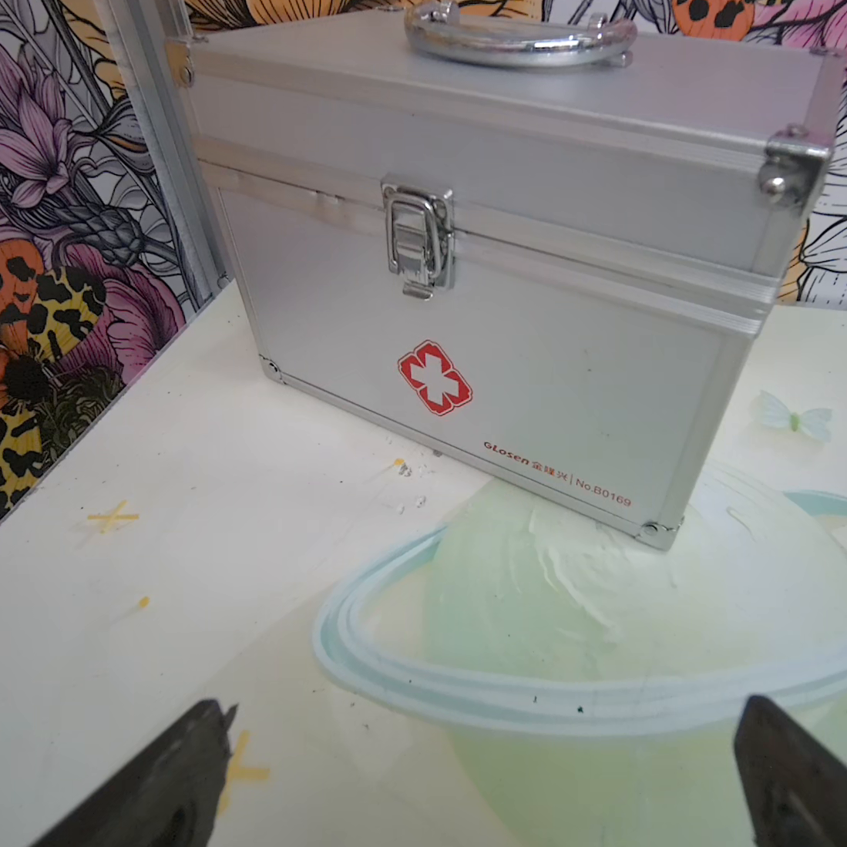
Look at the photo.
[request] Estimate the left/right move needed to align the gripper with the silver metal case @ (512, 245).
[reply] Right 0.008 m.
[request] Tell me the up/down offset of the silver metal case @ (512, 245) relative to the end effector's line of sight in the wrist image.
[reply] Up 0.062 m.
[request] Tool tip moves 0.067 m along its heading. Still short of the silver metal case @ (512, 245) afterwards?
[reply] Yes.
